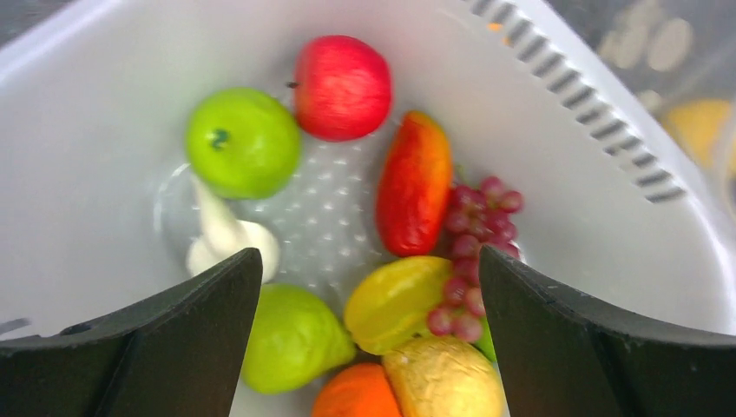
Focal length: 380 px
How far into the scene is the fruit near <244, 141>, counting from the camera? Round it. 23cm
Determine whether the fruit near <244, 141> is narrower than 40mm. no
